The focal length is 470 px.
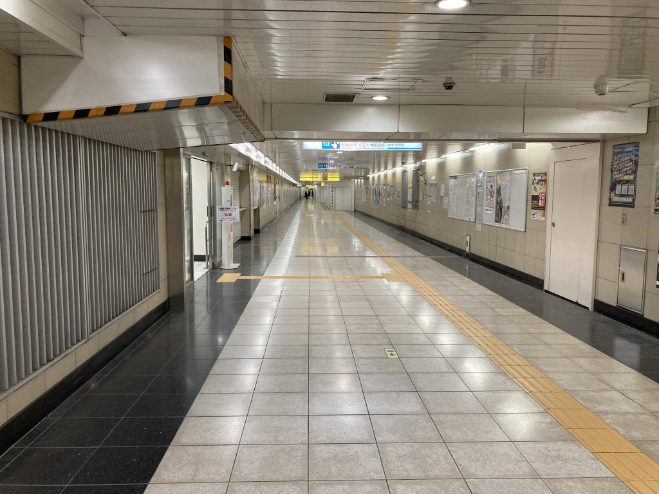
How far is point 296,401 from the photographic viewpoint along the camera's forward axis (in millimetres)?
3641

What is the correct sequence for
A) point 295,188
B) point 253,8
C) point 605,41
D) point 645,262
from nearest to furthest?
point 253,8 → point 605,41 → point 645,262 → point 295,188

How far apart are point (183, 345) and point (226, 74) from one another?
9.92 ft

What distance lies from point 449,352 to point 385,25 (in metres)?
3.16

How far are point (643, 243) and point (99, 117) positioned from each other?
19.6 feet

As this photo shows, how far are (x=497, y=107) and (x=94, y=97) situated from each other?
4.87 m

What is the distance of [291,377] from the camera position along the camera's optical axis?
4.09 metres

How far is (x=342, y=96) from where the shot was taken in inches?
221

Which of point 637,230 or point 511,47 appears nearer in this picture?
point 511,47

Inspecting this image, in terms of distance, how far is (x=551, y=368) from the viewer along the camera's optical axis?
4.38 m

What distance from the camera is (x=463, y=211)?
11.6 meters

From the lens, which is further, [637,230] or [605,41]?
[637,230]

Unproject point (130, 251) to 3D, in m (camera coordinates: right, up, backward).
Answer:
(-2.15, -0.05, -5.04)

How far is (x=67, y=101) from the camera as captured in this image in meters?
3.05

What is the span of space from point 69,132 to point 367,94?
322 cm

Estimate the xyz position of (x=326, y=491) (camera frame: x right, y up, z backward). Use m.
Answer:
(-0.02, -1.33, -2.54)

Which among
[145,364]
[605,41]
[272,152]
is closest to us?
[605,41]

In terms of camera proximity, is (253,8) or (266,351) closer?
(253,8)

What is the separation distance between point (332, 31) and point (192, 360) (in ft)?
10.5

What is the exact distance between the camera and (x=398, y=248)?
1339 centimetres

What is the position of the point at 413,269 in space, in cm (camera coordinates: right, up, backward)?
(177, -47, -981)

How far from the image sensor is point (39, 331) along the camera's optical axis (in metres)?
3.35

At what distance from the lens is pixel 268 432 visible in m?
3.15
